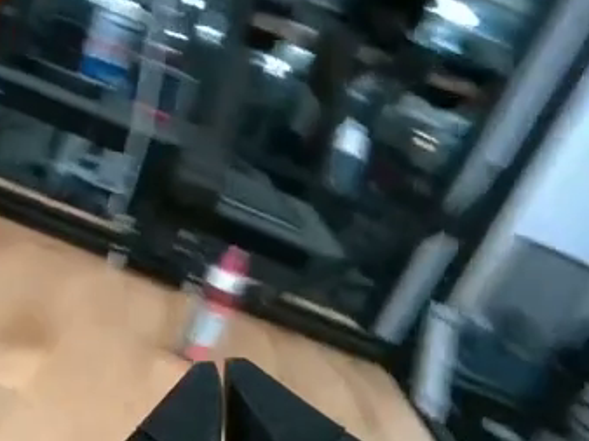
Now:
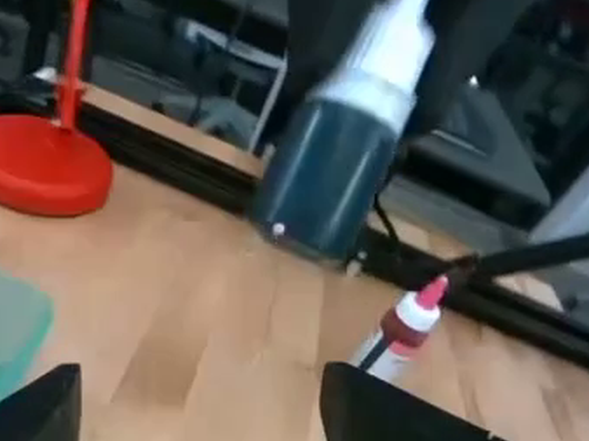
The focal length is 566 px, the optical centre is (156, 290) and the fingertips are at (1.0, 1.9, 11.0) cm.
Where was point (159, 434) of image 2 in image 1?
[25, 362]
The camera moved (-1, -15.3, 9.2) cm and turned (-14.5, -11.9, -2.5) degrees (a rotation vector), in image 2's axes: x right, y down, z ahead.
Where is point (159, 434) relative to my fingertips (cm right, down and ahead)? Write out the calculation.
In image 1: (25, 362)
Lens distortion: small
With the camera's turn undone = (25, 362) rotated by (14.5, 11.9, 2.5) degrees = (146, 214)
Disparity in y = 214 - 434 = -220 px
Pixels from centre = 214 - 290 = -76 px
Depth = (focal length · move down - pixels from centre · move ahead) / disparity = (566 · (-15.3) - (-76) · 9.2) / (-220) = (-8659.8 - (-699.2)) / (-220) = -7960.6 / (-220) = 36.2 cm
Right of the camera = (x - centre x) · depth / focal length = (159 - 156) · 36.2 / 566 = 0.2 cm
Down from the camera = (y - centre y) · depth / focal length = (434 - 290) · 36.2 / 566 = 9.2 cm
From the fingertips = (right, down, depth) - fingertips = (0.2, 9.2, 36.2) - (1.0, 1.9, 11.0) = (-0.8, 7.3, 25.2) cm
Between the fingers? no
